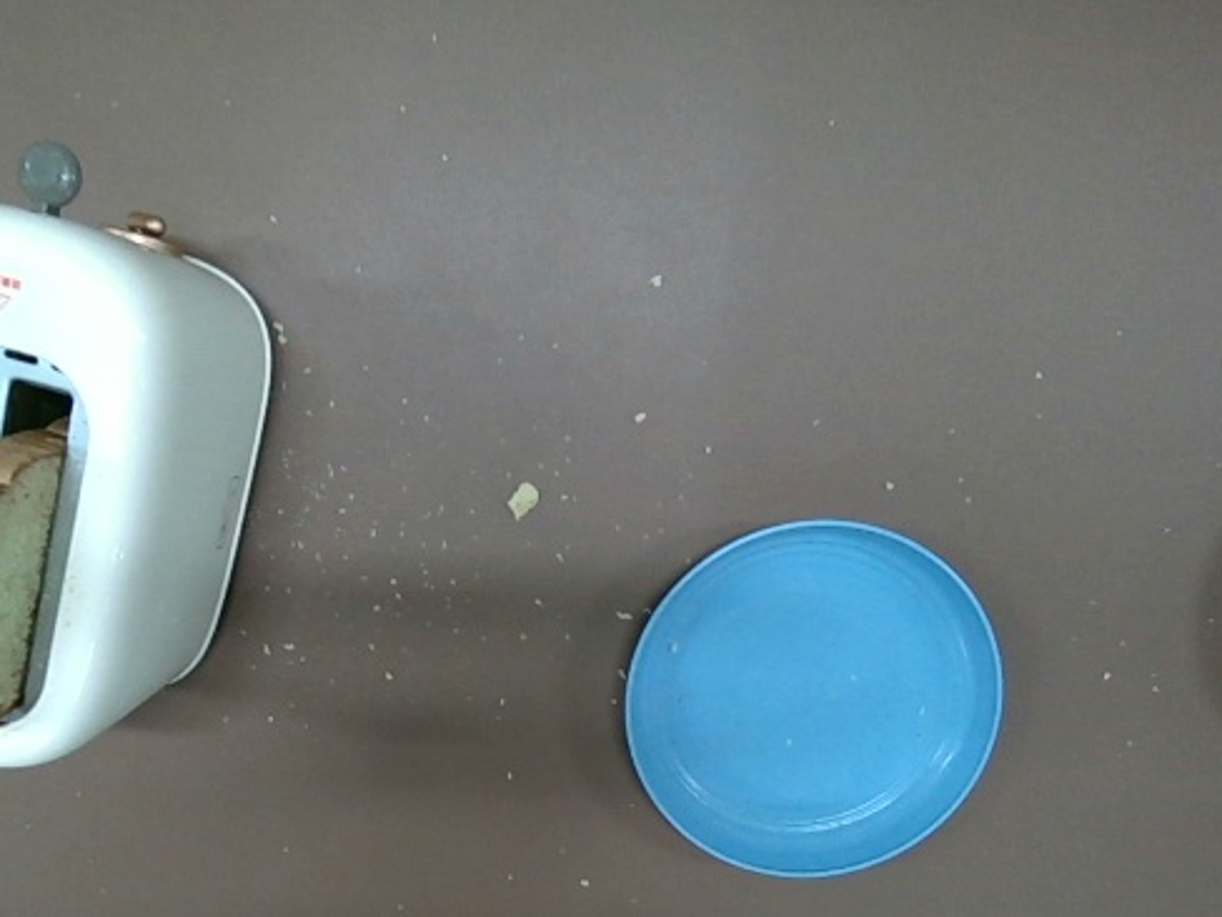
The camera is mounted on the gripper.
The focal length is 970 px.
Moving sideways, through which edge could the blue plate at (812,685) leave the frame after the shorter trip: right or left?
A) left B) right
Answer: B) right
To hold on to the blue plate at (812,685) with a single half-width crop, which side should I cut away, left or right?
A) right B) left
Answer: B) left
